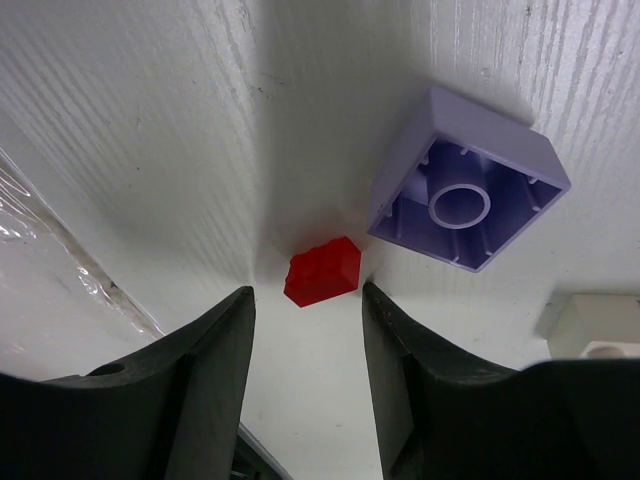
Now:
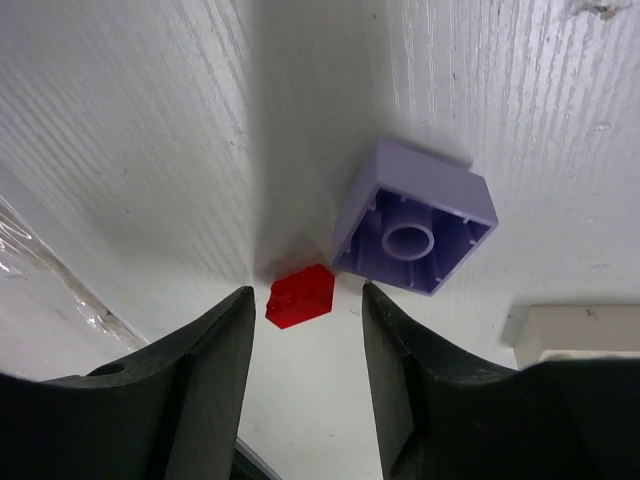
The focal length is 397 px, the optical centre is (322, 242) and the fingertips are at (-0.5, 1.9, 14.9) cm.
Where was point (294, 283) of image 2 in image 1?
[316, 257]
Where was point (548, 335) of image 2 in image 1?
[593, 326]
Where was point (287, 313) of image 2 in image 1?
[307, 290]
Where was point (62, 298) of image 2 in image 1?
[64, 265]
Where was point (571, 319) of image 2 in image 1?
[620, 309]
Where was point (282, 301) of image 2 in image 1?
[302, 276]
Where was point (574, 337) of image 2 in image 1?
[622, 329]
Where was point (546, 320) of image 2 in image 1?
[592, 309]
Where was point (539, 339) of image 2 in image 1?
[580, 330]
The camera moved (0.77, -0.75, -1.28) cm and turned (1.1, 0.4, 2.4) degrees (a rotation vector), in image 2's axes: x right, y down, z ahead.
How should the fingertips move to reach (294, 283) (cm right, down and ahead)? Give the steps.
Same point in image 1: (316, 257)
Lens distortion: small
Corrected for the turn = (316, 257) rotated by (-1.1, -0.4, -2.4) degrees = (314, 265)
Disparity in x = 314 - 294 = 20 px
Pixels from centre = 314 - 322 = -8 px
Depth = (focal length * move right - pixels from centre * move ahead) / disparity = (397 * 0.77 - (-8) * (-1.28)) / 20 = (305.69 - 10.24) / 20 = 295.45 / 20 = 14.8 cm
Right of the camera = (x - centre x) * depth / focal length = (294 - 322) * 14.8 / 397 = -1.0 cm
Down from the camera = (y - centre y) * depth / focal length = (283 - 242) * 14.8 / 397 = 1.5 cm
From the fingertips = (right, down, depth) - fingertips = (-1.0, 1.5, 14.8) - (-0.5, 1.9, 14.9) = (-0.5, -0.4, -0.1) cm
If I closed now, would that point be between the fingertips? yes
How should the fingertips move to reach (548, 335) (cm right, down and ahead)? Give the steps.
Same point in image 1: (593, 326)
Lens distortion: small
Corrected for the turn = (593, 326) rotated by (-1.1, -0.4, -2.4) degrees = (593, 322)
Disparity in x = 593 - 548 = 45 px
Pixels from centre = 593 - 322 = 271 px
Depth = (focal length * move right - pixels from centre * move ahead) / disparity = (397 * 0.77 - 271 * (-1.28)) / 45 = (305.69 - (-346.88)) / 45 = 652.57 / 45 = 14.5 cm
Right of the camera = (x - centre x) * depth / focal length = (548 - 322) * 14.5 / 397 = 8.3 cm
Down from the camera = (y - centre y) * depth / focal length = (335 - 242) * 14.5 / 397 = 3.4 cm
From the fingertips = (right, down, depth) - fingertips = (8.3, 3.4, 14.5) - (-0.5, 1.9, 14.9) = (8.8, 1.5, -0.4) cm
If I closed now, would that point be between the fingertips? no
